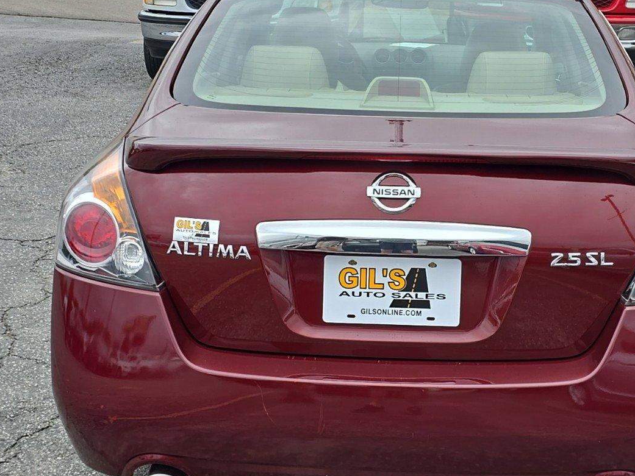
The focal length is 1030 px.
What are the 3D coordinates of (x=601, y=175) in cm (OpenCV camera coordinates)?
(69, -15, 246)

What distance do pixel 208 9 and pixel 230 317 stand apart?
1362 millimetres

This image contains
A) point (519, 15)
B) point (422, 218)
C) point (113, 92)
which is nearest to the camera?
point (422, 218)

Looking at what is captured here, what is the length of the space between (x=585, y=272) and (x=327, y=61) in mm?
1111

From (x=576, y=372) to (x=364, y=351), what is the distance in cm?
51

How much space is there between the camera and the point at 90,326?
2.56 metres

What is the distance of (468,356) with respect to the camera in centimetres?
244

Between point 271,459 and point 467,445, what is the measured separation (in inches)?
18.6

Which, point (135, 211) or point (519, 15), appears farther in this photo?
point (519, 15)

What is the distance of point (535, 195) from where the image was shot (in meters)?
2.42

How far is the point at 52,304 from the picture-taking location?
2.66 m

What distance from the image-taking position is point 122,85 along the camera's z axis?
33.7ft

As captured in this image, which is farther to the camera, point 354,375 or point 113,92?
point 113,92

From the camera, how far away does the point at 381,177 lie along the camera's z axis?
2.43 m

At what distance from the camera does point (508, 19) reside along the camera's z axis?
3290 millimetres

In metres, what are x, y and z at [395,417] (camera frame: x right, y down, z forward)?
(0.18, 0.42, 2.40)

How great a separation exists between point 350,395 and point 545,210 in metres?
0.63

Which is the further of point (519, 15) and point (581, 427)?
point (519, 15)

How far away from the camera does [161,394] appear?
249 centimetres

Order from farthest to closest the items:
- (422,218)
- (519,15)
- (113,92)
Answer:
(113,92) > (519,15) > (422,218)

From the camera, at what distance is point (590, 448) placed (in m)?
2.42

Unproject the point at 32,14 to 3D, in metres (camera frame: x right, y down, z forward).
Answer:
(-4.44, -3.49, 16.29)

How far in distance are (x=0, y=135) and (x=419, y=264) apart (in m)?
6.42
